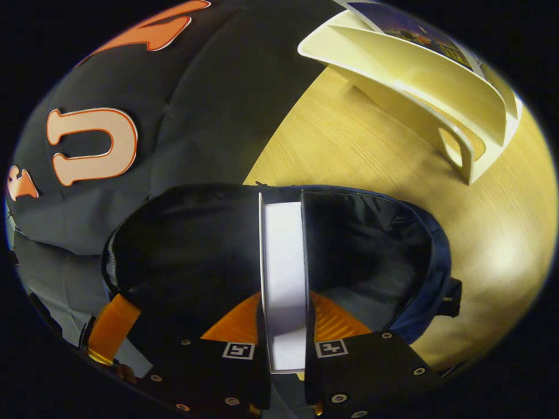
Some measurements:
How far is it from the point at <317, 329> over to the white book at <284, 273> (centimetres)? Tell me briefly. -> Around 5.0 centimeters.
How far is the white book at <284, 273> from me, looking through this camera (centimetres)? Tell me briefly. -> 12.2 centimeters from the camera.
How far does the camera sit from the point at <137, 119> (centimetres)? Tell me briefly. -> Depth: 27.8 centimeters.
